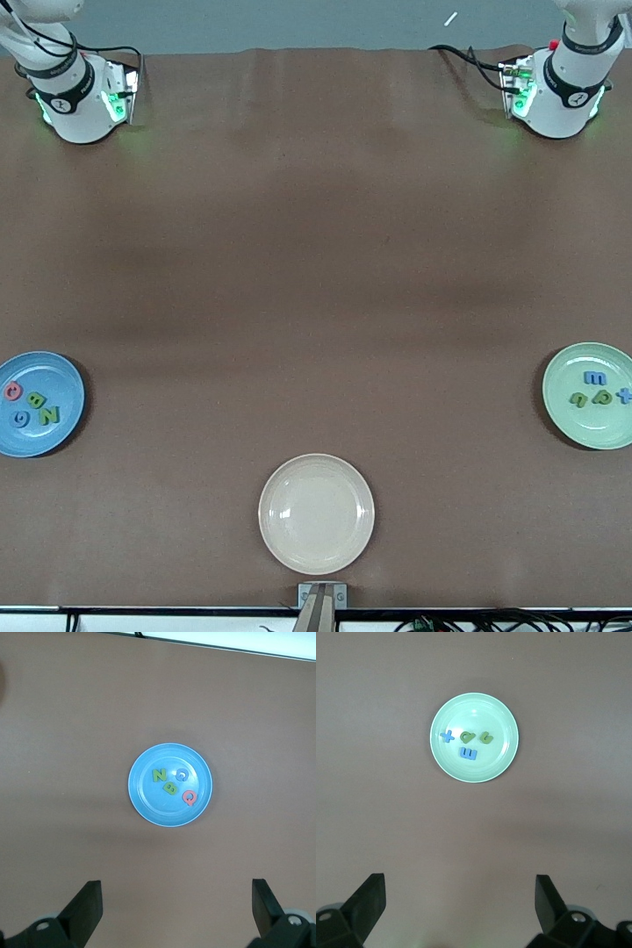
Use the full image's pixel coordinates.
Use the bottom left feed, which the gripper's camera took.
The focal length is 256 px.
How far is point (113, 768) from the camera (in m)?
0.619
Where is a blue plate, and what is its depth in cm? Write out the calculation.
Location: (160, 808)
Edge pixels: (128, 785), (212, 785)
Apparent span = 212 - 128 = 84 px
Actual span ~ 20.0 cm
Depth = focal length * actual span / apparent span = 256 * 20.0 / 84 = 61.0 cm
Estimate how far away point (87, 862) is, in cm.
62.4
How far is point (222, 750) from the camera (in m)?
0.628
